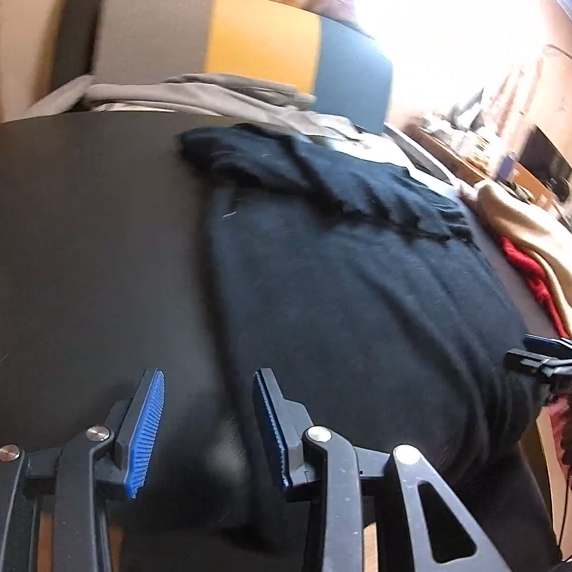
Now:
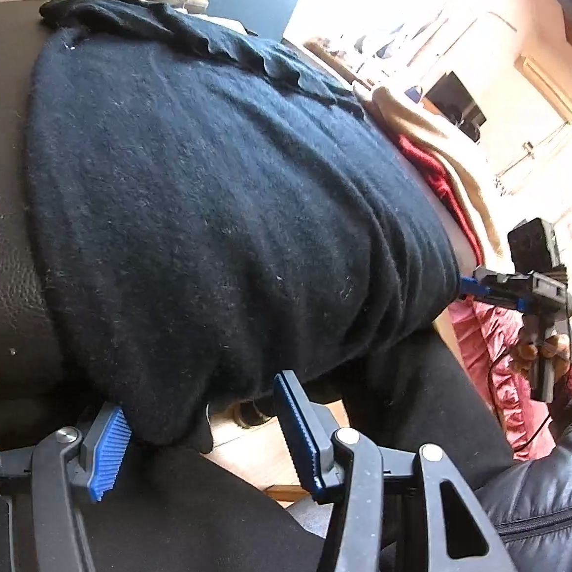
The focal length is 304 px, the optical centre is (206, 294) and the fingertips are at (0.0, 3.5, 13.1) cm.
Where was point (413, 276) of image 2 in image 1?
[501, 423]
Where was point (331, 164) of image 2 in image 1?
[446, 344]
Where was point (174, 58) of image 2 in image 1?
[315, 217]
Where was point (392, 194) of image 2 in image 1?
[494, 341]
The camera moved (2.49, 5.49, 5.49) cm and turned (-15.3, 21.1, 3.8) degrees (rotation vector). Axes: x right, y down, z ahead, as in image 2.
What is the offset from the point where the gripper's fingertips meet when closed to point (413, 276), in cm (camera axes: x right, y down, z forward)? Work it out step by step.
Same point in image 1: (501, 423)
Lens distortion: too large to triangulate
Depth by eye ~ 19.1 cm
Right of the camera ~ 15.7 cm
Down from the camera ~ -1.4 cm
Offset = (right, down, depth) - fingertips = (15.7, -1.4, 19.1) - (0.0, 3.5, 13.1) = (15.7, -4.9, 6.0) cm
Between the fingers? no
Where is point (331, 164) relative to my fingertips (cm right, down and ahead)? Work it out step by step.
Same point in image 1: (446, 344)
Lens distortion: too large to triangulate
Depth by eye ~ 16.2 cm
Right of the camera ~ 7.6 cm
Down from the camera ~ -7.9 cm
Offset = (right, down, depth) - fingertips = (7.6, -7.9, 16.2) - (0.0, 3.5, 13.1) = (7.6, -11.4, 3.1) cm
Between the fingers? no
